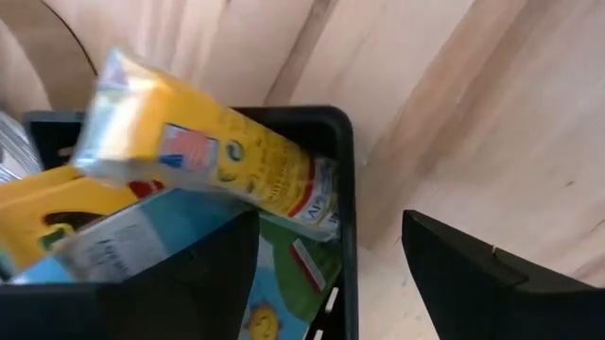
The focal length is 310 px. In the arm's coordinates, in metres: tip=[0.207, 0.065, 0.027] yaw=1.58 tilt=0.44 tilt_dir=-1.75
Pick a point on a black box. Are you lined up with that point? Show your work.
Black box: pixel (345, 179)
Where the gripper would land: (336, 222)
Error right in the image ≈ 0.008 m
Error up in the image ≈ 0.022 m
Image right, in the arm's axes = (cos(yaw), sin(yaw)) = (cos(1.58), sin(1.58)) = (-0.009, 1.000)
Image up, in the arm's axes = (-sin(yaw), cos(yaw)) = (-1.000, -0.009)
Move = error right * image right + error up * image up = 0.008 * (-0.009, 1.000) + 0.022 * (-1.000, -0.009) = (-0.022, 0.008) m
New position = tip + move = (0.207, 0.065) + (-0.022, 0.008) = (0.185, 0.073) m
Distance to move = sqrt((-0.022)^2 + 0.008^2) = 0.023 m
Lined up (within 0.02 m)? 0.023 >= 0.02, so no
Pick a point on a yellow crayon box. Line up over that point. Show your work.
Yellow crayon box: pixel (208, 150)
Where the gripper would land: (336, 222)
Error right in the image ≈ -0.018 m
Error up in the image ≈ 0.033 m
Image right, in the arm's axes = (cos(yaw), sin(yaw)) = (cos(1.58), sin(1.58)) = (-0.009, 1.000)
Image up, in the arm's axes = (-sin(yaw), cos(yaw)) = (-1.000, -0.009)
Move = error right * image right + error up * image up = -0.018 * (-0.009, 1.000) + 0.033 * (-1.000, -0.009) = (-0.033, -0.018) m
New position = tip + move = (0.207, 0.065) + (-0.033, -0.018) = (0.174, 0.047) m
Distance to move = sqrt((-0.033)^2 + (-0.018)^2) = 0.038 m
Already lined up (within 0.02 m)? 0.038 >= 0.02, so no
